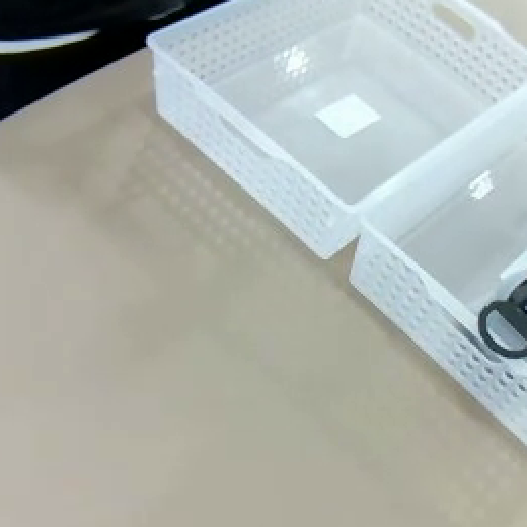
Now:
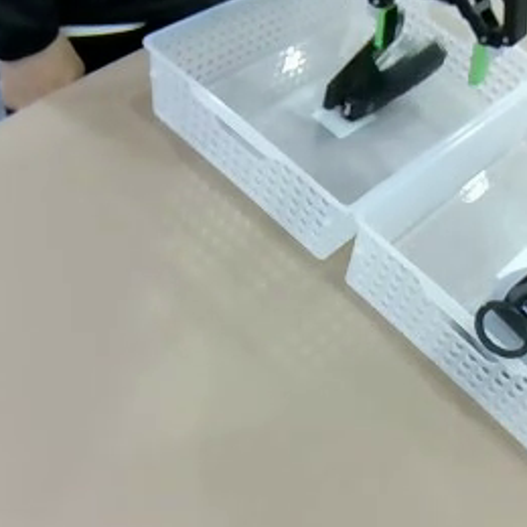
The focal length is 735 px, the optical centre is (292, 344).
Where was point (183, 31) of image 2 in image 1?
[186, 30]
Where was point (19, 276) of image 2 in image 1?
[21, 275]
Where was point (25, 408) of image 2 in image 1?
[27, 407]
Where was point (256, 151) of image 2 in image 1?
[259, 150]
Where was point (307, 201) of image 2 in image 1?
[310, 201]
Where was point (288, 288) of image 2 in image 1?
[291, 288]
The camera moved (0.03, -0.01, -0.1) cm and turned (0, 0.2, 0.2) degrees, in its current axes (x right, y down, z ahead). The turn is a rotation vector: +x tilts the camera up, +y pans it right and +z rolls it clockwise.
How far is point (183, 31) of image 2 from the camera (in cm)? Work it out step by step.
Match in image 1: (186, 30)
Lens distortion: too large to triangulate
Depth ≈ 53.2 cm
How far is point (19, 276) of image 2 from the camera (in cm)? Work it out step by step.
Match in image 1: (21, 275)
Lens distortion: too large to triangulate
Depth ≈ 48.3 cm
